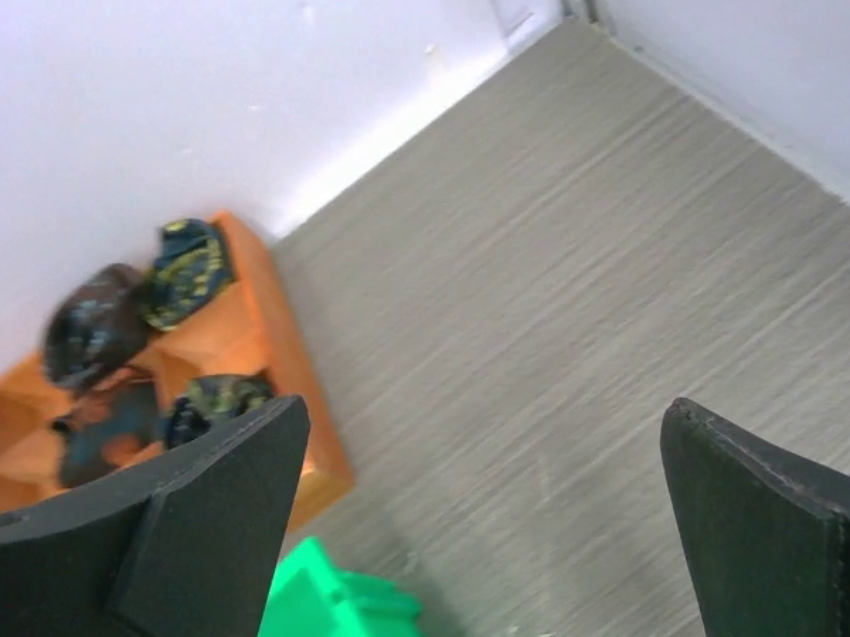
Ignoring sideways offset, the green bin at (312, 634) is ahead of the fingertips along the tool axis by 0.7 cm.
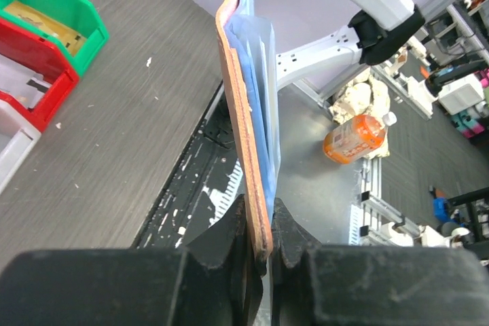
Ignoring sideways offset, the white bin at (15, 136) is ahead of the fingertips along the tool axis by 19.7 cm.
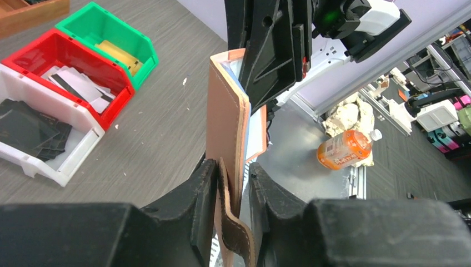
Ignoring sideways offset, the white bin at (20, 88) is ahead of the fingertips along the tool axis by 23.0 cm.
